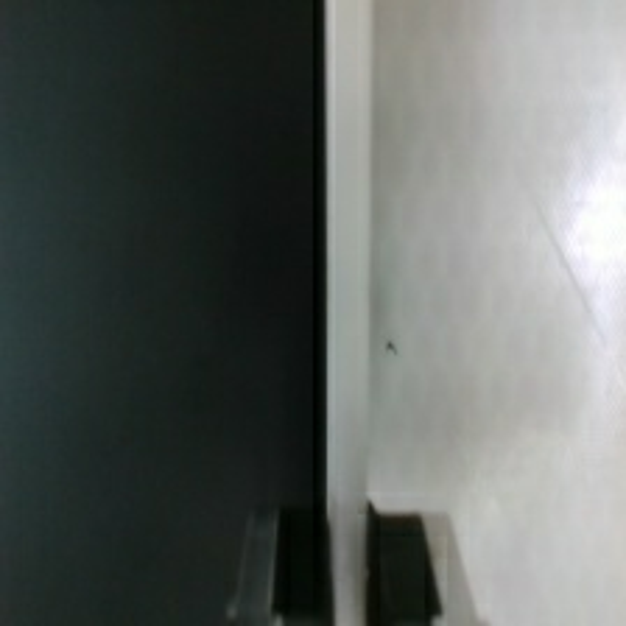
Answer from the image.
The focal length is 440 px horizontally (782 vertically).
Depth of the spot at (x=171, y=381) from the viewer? The camera is 11.6 cm from the spot at (x=171, y=381).
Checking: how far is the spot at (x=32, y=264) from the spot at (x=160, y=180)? Around 3.5 cm, point to point.
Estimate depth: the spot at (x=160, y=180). That's 10.9 cm.
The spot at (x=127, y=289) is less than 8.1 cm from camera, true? No.
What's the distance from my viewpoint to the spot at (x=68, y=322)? That's 11.4 cm.
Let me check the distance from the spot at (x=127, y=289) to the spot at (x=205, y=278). That's roughly 2.0 cm.
